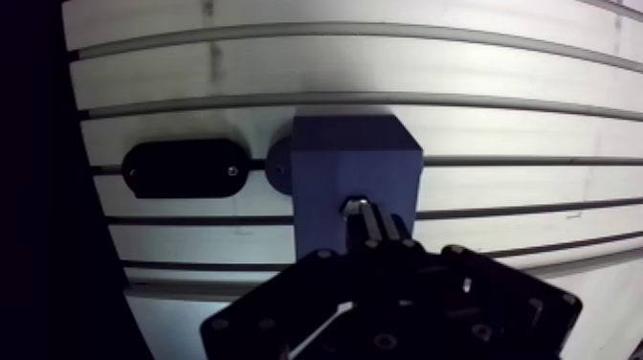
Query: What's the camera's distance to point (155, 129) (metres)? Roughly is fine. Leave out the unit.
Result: 0.26
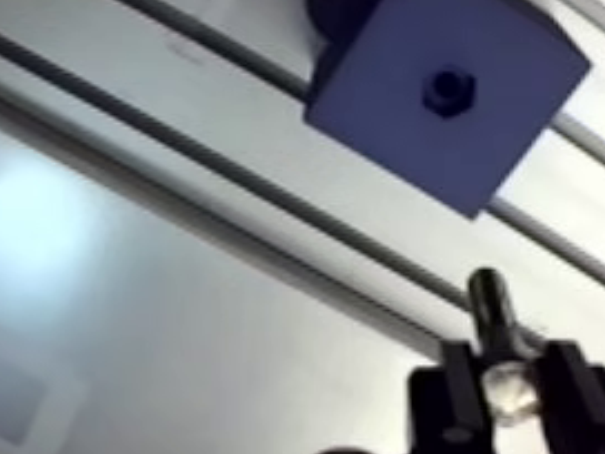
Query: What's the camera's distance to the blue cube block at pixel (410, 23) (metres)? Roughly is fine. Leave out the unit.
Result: 0.28
